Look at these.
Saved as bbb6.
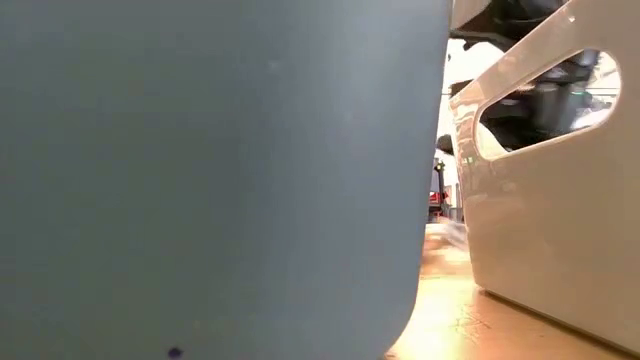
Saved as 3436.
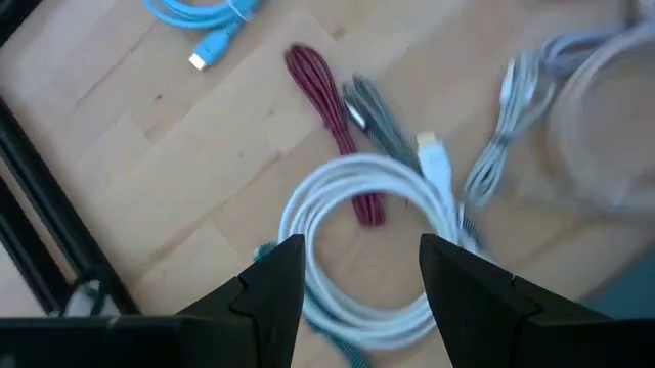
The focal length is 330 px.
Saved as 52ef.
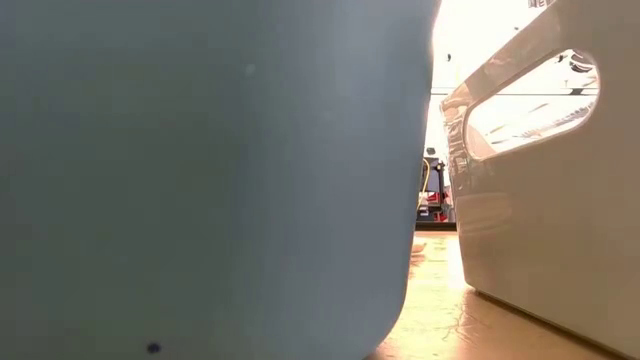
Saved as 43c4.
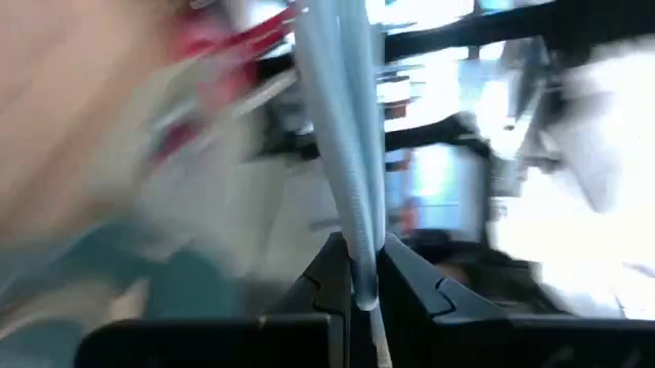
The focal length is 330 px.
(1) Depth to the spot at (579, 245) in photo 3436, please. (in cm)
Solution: Around 24.4 cm.
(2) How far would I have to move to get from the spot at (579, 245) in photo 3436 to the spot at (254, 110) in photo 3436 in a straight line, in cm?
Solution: It's about 28.3 cm.
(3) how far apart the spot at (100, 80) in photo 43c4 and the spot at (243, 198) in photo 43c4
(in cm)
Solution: roughly 24.9 cm
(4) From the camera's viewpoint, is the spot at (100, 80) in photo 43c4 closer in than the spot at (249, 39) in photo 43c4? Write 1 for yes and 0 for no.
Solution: 1
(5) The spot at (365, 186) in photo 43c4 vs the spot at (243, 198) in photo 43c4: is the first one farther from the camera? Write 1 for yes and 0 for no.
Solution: 0
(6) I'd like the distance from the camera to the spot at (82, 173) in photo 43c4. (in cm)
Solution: About 28.5 cm from the camera.
